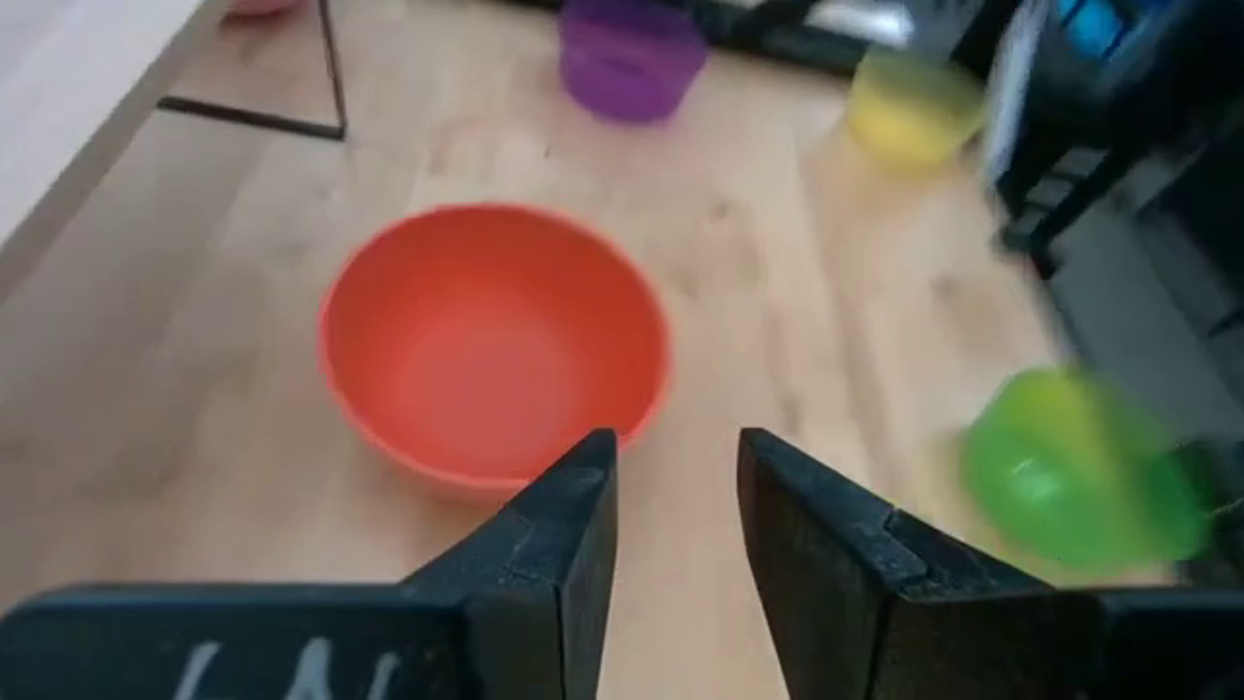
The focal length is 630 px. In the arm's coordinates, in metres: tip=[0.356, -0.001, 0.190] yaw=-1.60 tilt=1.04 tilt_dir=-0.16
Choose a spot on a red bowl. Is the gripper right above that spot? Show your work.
Red bowl: at (496, 341)
Going straight down, the gripper lands at: (553, 690)
Gap right in the picture ≈ -0.045 m
Gap up in the picture ≈ 0.158 m
Picture right, in the arm's axes = (cos(yaw), sin(yaw)) = (cos(-1.60), sin(-1.60)) = (-0.029, -1.000)
Picture up, in the arm's axes = (-sin(yaw), cos(yaw)) = (1.000, -0.029)
Move = gap right * picture right + gap up * picture up = -0.045 * (-0.029, -1.000) + 0.158 * (1.000, -0.029) = (0.159, 0.040) m
New position = tip + move = (0.356, -0.001) + (0.159, 0.040) = (0.515, 0.039) m
Distance to move = sqrt(0.159^2 + 0.040^2) = 0.164 m
Lined up (within 0.02 m)? 0.164 >= 0.02, so no
